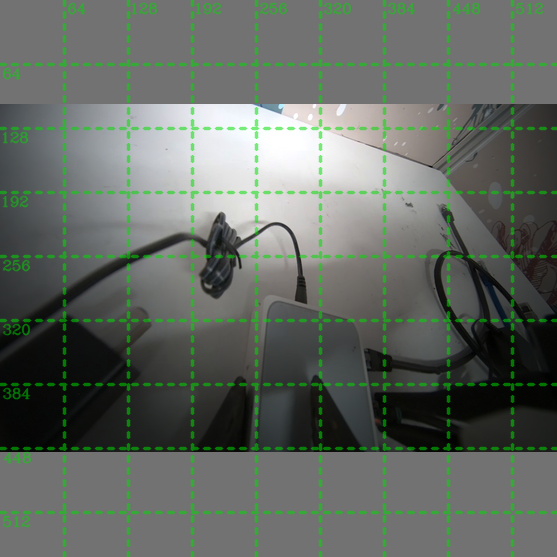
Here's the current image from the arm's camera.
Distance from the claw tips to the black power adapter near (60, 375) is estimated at 3.0 inches.
